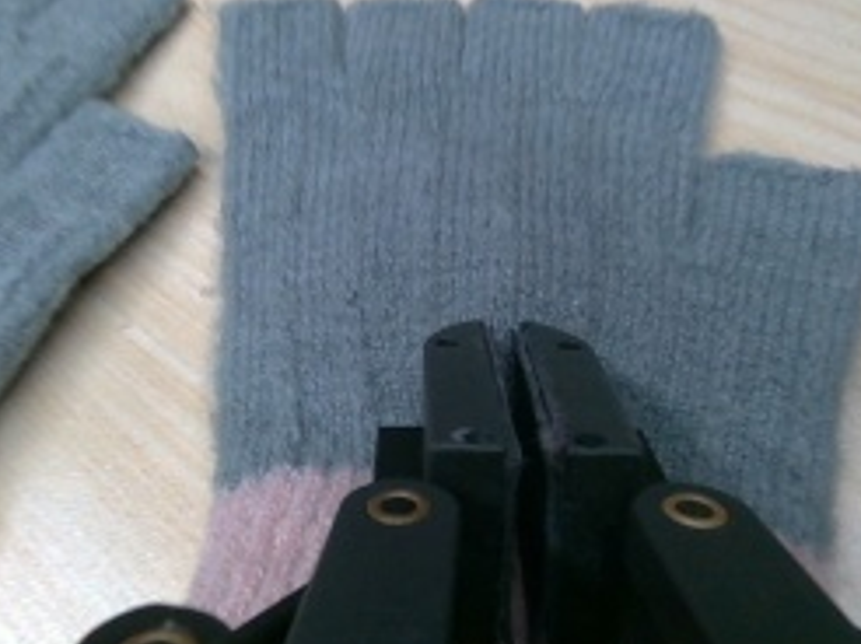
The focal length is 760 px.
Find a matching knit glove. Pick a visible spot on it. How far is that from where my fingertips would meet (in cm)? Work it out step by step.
Where the fingertips would meet: at (486, 373), depth: about 11.2 cm
Matching knit glove: at (474, 180), depth: about 12.5 cm
Ahead = object depth - fingertip depth = 12.5 - 11.2 = 1.3 cm
Right of the fingertips: about -0.1 cm
Down from the fingertips: about -3.1 cm
Straight-line distance = sqrt(ahead^2 + right^2 + down^2) = sqrt(1.3^2 + (-0.1)^2 + (-3.1)^2) = 3.4 cm
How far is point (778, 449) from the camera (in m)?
0.095
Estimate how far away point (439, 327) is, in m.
0.109
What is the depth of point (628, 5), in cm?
15.4
